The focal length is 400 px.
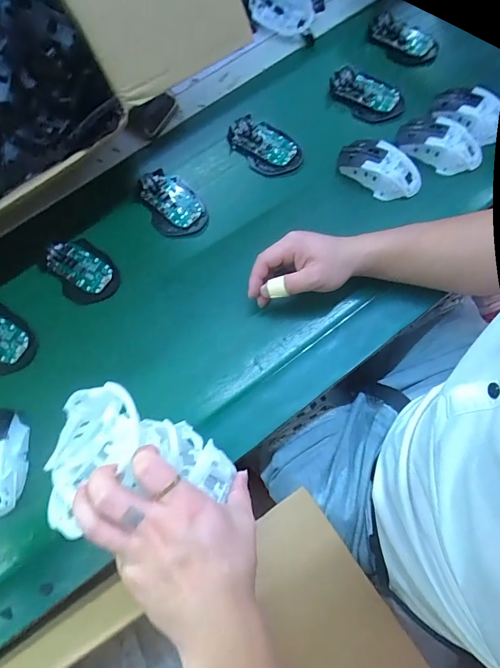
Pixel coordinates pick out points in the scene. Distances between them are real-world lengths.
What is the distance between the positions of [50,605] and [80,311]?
0.332 meters

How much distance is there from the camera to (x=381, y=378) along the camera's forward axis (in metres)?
0.589

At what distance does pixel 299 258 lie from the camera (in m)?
0.451

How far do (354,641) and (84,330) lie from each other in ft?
1.492

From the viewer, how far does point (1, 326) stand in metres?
0.517

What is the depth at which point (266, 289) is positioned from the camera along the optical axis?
0.455 meters

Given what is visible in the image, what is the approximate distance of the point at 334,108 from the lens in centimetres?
59.2

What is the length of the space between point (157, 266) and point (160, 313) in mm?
65

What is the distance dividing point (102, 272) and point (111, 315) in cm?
6.2

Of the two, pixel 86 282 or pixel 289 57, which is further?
pixel 289 57

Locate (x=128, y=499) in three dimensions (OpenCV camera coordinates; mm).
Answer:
(-85, 115, 278)

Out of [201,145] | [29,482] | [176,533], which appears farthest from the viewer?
[201,145]

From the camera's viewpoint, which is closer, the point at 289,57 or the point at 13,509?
the point at 13,509

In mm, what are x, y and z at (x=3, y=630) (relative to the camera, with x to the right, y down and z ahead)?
(-253, 304, 410)

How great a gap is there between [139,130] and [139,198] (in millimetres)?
113

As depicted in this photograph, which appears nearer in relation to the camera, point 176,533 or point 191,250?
point 176,533

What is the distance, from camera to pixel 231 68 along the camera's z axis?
0.616 metres

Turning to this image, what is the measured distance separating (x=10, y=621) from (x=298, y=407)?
0.375 metres

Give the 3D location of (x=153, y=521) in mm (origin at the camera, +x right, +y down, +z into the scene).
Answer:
(-67, 130, 276)

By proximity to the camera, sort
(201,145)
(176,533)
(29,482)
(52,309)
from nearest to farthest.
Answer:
(176,533)
(29,482)
(52,309)
(201,145)

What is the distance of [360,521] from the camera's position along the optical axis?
0.482 meters

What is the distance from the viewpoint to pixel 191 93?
61.3cm

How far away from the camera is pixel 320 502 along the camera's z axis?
49.4cm
